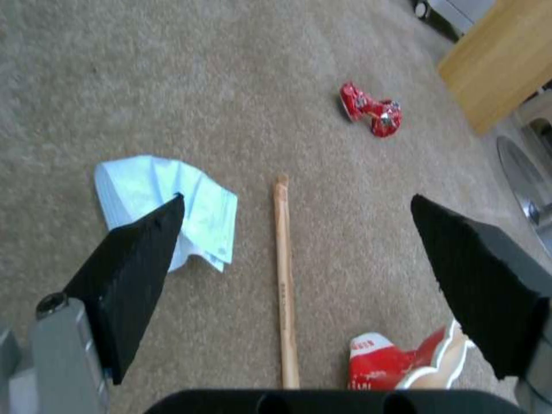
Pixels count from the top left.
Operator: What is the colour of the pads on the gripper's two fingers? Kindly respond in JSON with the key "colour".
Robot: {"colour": "black"}
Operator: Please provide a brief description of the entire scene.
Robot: The photo looks down past the two fingers of a gripper at a speckled, beige-grey surface. A face mask, a long wooden stick and two red items lie scattered on it. Part of a pale wooden object and a shiny metallic item are visible toward the right edge.
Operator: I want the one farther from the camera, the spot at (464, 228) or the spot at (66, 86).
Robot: The spot at (66, 86).
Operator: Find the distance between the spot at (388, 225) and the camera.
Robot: 47.0 centimetres.
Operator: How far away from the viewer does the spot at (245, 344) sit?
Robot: 26.9 centimetres.
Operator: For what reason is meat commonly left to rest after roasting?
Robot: Meat is rested after roasting so that it retains more of its juices when it is carved.
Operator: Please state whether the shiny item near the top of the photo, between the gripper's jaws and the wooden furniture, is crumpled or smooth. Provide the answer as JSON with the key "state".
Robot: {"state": "crumpled"}
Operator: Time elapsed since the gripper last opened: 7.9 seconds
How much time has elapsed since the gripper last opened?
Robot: 7.9 seconds have elapsed since the gripper last opened.
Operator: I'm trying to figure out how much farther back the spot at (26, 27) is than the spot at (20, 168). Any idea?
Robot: 4.4 centimetres.
